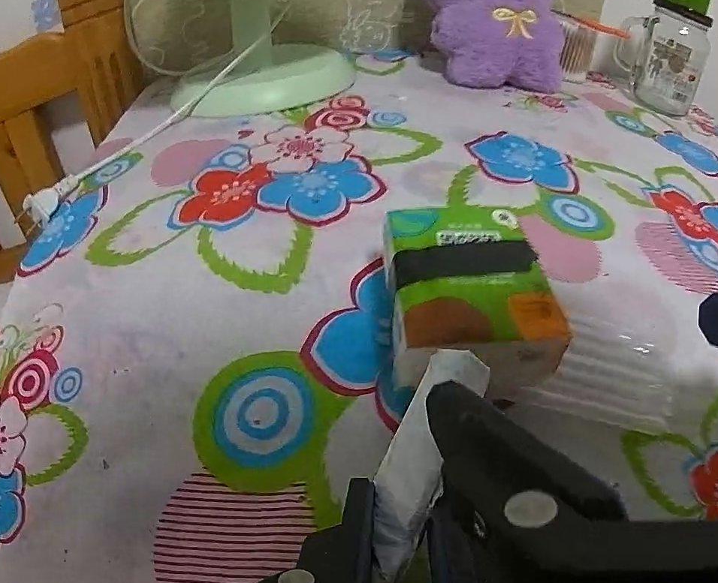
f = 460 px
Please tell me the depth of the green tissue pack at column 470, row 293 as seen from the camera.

142mm

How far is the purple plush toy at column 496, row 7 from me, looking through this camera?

358mm

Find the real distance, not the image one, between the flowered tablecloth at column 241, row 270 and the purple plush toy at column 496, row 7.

345mm

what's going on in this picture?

a black gripper is holding a white, wrapped-looking item in front of a green and orange package on a table with a bright floral cloth, with a purple plush, a glass jar and a pale green round base further back.

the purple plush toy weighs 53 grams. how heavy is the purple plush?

53 grams

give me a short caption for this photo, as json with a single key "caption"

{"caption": "a gripper holding a white item near a green package on a floral tablecloth"}

